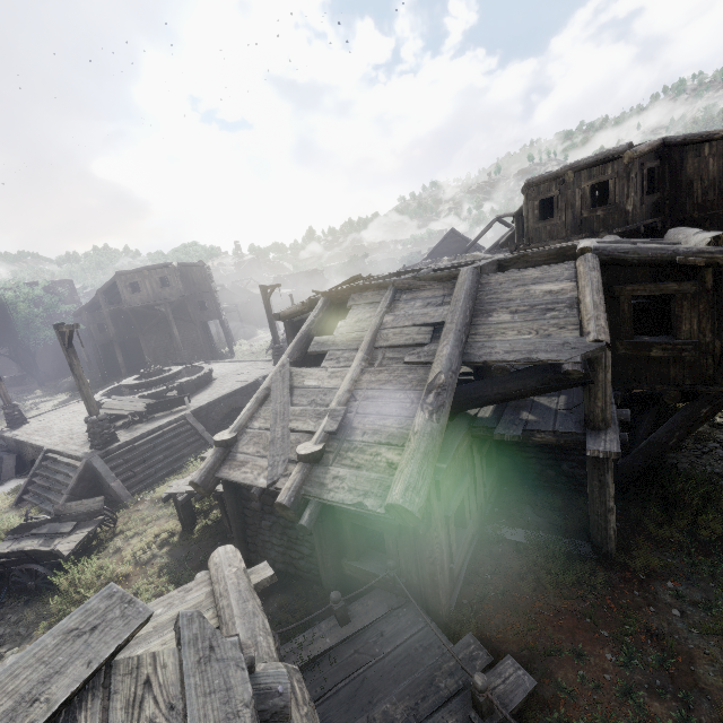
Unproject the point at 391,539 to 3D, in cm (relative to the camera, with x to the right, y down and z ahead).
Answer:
(53, 317, 644)

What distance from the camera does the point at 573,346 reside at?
623 cm

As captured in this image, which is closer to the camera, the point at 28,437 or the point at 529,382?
the point at 529,382

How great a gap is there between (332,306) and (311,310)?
1.18 meters

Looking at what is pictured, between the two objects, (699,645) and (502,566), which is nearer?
(699,645)

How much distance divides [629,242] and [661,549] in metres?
6.96

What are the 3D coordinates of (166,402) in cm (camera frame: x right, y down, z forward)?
(-900, 191, 1670)

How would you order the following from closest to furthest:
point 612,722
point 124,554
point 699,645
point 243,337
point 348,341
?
point 612,722 < point 699,645 < point 348,341 < point 124,554 < point 243,337

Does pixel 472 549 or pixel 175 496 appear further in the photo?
pixel 175 496

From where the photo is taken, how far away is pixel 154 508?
11828 mm

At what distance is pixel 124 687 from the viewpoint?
205cm

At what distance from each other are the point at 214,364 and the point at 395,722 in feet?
79.6

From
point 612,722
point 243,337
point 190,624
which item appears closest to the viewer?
point 190,624

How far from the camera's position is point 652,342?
297 inches

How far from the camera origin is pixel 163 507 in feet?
38.5

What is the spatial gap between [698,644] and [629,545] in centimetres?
194

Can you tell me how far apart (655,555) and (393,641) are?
5.32 meters

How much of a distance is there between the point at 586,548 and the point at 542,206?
15389 millimetres

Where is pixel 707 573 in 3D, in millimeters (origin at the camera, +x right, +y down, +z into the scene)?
(6173, 3777, 6445)

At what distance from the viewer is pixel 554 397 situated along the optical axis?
820cm

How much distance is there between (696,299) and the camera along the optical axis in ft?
23.2

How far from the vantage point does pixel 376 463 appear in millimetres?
6188

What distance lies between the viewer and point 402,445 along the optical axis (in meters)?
6.22
